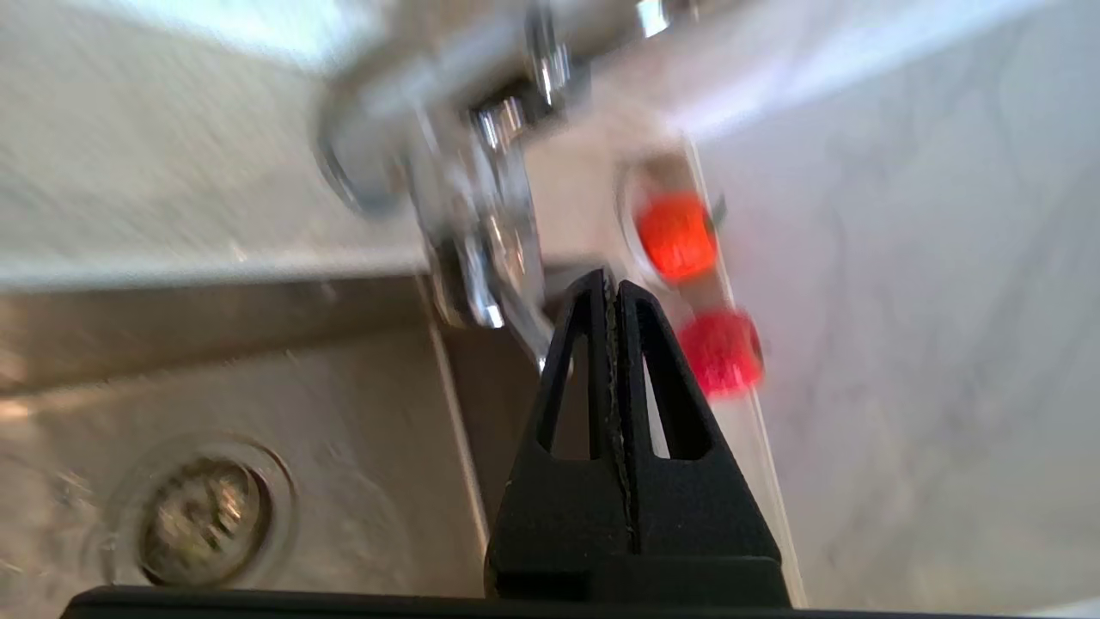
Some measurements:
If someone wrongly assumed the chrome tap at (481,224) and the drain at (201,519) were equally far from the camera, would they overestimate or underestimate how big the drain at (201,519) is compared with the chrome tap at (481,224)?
Underestimate
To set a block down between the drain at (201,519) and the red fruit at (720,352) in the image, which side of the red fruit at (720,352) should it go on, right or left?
Left
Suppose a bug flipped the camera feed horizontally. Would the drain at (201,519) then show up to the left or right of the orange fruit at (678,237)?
Right
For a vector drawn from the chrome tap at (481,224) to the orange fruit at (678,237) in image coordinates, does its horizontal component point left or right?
Right
